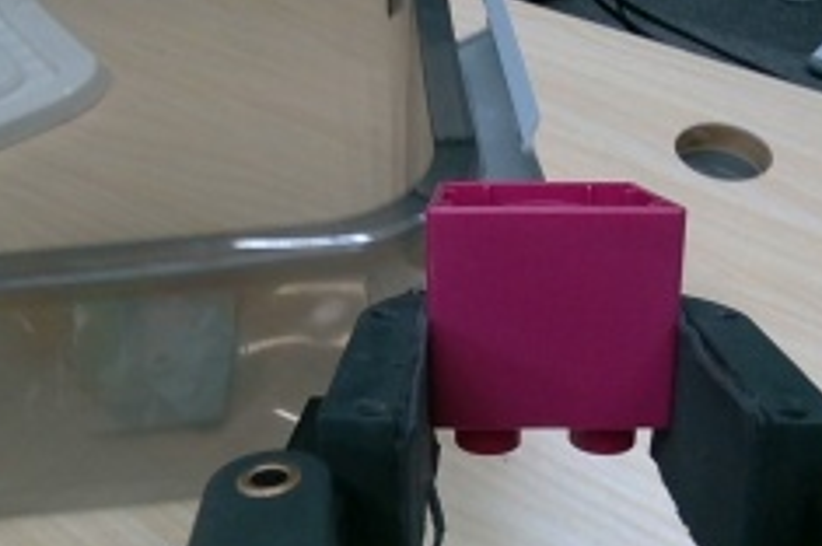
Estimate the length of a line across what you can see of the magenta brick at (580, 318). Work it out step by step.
Physical size ≈ 3.1 cm
Opposite edges: (428, 318), (680, 318)
Apparent size = 680 - 428 = 252 px
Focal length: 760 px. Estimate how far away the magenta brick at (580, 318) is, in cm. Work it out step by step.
Distance from the camera = focal length × physical size / apparent size = 760 × 3.1 / 252 = 9.3 cm
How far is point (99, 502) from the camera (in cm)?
25.3
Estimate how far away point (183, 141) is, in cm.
30.8
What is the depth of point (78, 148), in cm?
30.4
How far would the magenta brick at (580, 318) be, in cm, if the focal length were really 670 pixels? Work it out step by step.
Distance from the camera = focal length × physical size / apparent size = 670 × 3.1 / 252 = 8.2 cm
